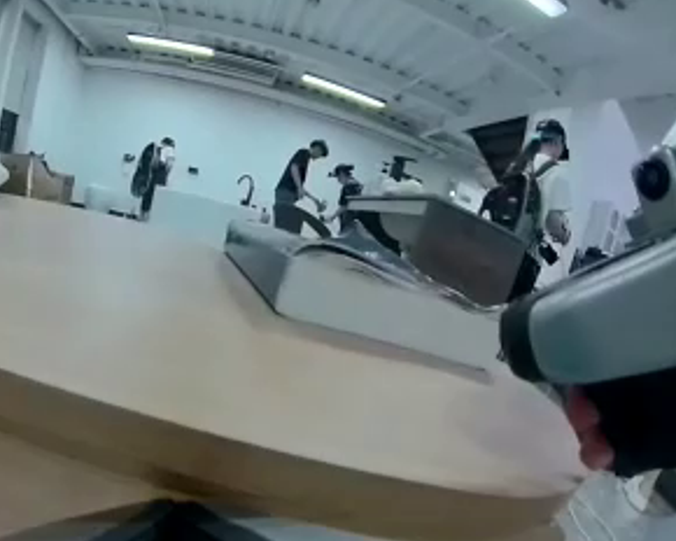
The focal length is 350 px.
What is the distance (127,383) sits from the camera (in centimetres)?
7.5

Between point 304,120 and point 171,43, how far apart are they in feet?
7.144

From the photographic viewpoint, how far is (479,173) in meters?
6.607

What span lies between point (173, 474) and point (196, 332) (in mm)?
62

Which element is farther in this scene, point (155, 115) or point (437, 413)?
point (155, 115)

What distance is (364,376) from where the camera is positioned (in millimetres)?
153

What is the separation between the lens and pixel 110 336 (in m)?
0.095

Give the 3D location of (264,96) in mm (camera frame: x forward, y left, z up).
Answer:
(5126, 920, 2609)

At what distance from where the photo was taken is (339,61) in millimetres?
4494

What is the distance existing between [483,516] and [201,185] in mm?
5291

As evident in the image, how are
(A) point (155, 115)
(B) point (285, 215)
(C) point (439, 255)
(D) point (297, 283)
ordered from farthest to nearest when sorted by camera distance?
(A) point (155, 115)
(B) point (285, 215)
(C) point (439, 255)
(D) point (297, 283)

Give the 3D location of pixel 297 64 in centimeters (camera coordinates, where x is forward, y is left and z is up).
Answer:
(470.8, 36.5, 281.1)

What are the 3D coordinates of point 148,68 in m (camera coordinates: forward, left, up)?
(4.439, 2.465, 3.123)

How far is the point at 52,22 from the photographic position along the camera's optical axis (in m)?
3.204

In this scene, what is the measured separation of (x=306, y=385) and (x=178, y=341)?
0.048 m

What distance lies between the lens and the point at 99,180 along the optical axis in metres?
4.333

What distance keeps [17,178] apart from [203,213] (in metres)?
2.467

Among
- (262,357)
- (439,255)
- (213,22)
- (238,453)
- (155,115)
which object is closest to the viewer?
(238,453)

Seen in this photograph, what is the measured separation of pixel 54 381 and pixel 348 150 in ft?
19.294

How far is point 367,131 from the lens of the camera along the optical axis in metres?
5.752

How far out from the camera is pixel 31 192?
2754 millimetres

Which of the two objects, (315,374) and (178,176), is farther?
(178,176)

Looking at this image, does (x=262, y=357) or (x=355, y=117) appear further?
(x=355, y=117)
